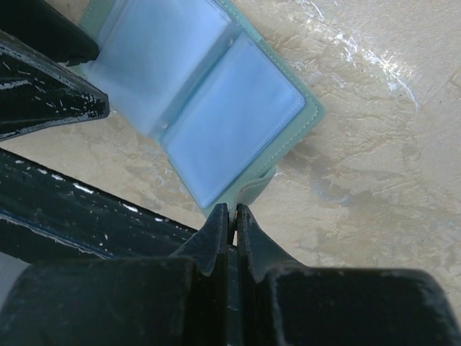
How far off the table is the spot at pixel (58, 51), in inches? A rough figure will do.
1in.

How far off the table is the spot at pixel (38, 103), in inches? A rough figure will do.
3in.

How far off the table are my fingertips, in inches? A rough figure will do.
3in.

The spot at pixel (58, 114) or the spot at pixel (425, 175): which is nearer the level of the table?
The spot at pixel (425, 175).

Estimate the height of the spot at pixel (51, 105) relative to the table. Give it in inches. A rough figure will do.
3in.

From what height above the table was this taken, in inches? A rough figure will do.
8in.

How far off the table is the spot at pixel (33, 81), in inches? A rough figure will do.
3in.

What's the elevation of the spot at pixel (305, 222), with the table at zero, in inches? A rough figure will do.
0in.

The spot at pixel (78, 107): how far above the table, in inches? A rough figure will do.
3in.

